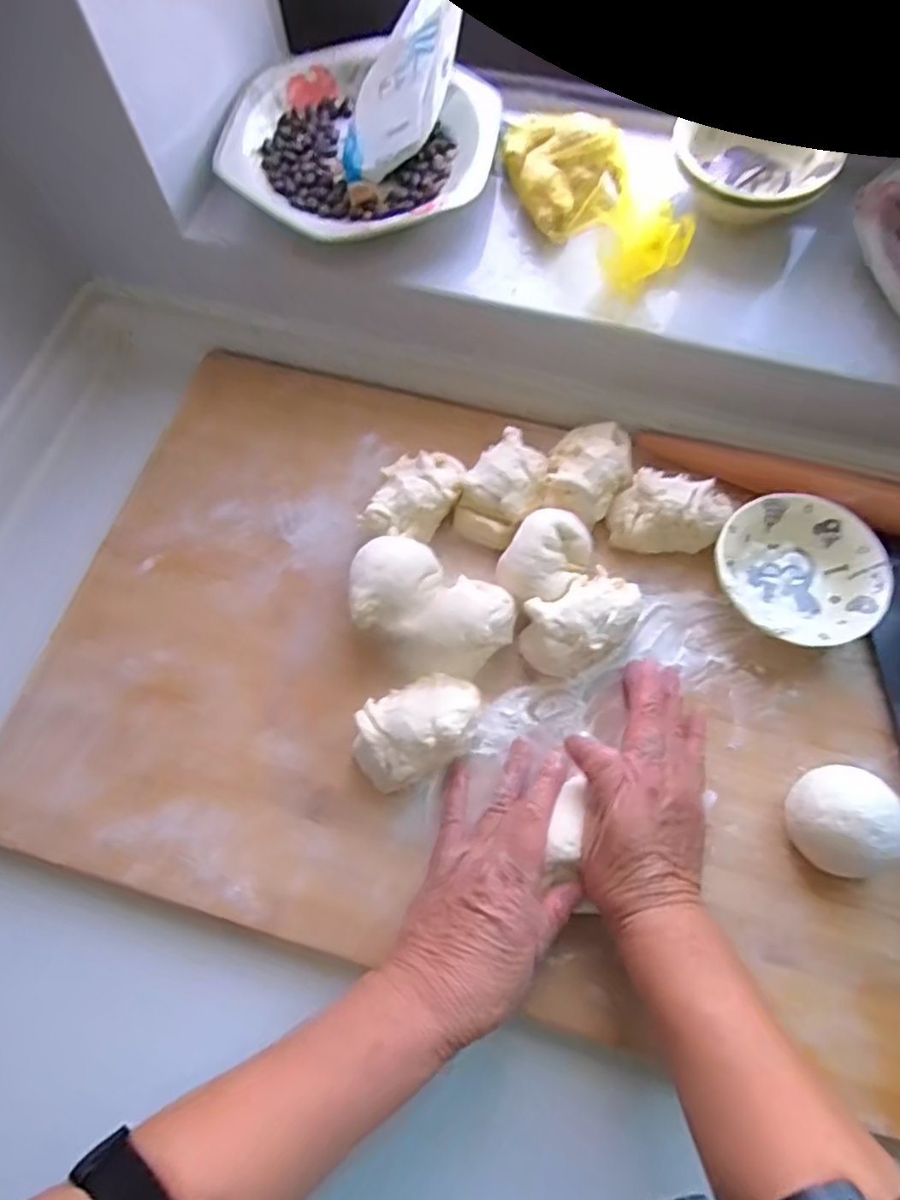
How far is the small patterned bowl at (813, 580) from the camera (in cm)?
46.0
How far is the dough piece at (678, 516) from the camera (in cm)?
47.2
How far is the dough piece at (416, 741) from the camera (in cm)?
41.6
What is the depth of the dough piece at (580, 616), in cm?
44.2
